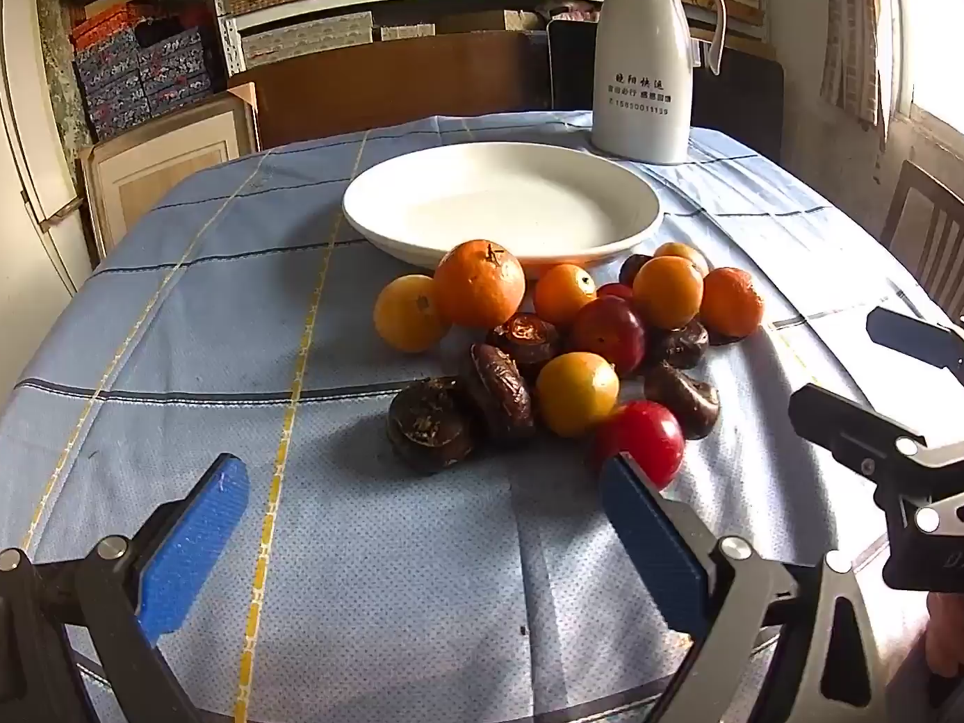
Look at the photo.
Fingers open to 2cm. Is the small dark fruit near (430, 432) too wide for them?

yes

Does the white thermos jug near (643, 45) have to move left or right to be centred horizontally in the picture?

left

When the white thermos jug near (643, 45) is moved to the big orange near (477, 281), is the motion up or down in the image?

down

Is a finger opening of 10cm wide enough for the big orange near (477, 281)?

yes

With the white thermos jug near (643, 45) as the goal, is the required motion of the big orange near (477, 281) to the left or to the right in the image?

right

Horizontal position check: is the white thermos jug near (643, 45) right or left of the small dark fruit near (430, 432) in the image?

right

Which is it for the white plate near (554, 206) to reach the big orange near (477, 281): farther from the camera, or closer to it?

closer

